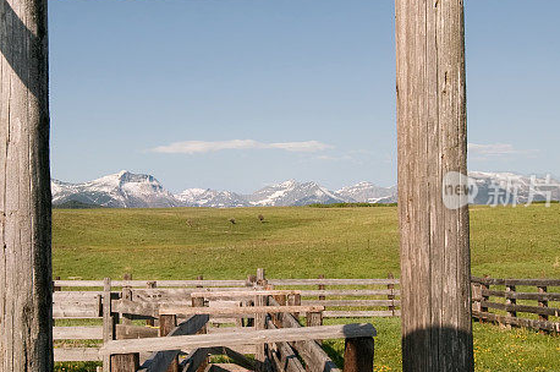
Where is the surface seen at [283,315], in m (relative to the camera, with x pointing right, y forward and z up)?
(0.03, 7.87, -1.79)

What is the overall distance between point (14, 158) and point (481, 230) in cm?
4630

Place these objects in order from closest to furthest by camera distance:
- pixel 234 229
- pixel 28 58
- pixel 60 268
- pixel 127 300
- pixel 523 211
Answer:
pixel 28 58
pixel 127 300
pixel 60 268
pixel 523 211
pixel 234 229

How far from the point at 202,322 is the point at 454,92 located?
4489 millimetres

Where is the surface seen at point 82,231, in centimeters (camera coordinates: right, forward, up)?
(-2233, 6193, -518)

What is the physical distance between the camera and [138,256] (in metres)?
39.3

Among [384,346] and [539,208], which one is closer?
[384,346]

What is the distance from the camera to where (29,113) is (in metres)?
2.37

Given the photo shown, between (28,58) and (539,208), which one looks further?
(539,208)

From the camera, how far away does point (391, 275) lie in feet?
63.7

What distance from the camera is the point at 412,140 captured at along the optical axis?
2583mm

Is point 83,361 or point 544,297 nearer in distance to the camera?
point 83,361

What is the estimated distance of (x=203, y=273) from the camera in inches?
1210

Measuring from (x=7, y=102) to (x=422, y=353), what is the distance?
210 centimetres

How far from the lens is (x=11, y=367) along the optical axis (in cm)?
229

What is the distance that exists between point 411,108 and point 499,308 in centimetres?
1534

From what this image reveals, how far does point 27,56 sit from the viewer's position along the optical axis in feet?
7.81

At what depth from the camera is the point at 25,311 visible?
91.0 inches

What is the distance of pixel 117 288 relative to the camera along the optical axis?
1870cm

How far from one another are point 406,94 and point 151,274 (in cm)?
2861

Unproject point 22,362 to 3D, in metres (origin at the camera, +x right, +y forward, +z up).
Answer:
(-1.09, 2.30, -0.75)

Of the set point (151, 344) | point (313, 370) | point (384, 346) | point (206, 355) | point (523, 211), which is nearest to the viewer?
point (151, 344)

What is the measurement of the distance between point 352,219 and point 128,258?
114 ft
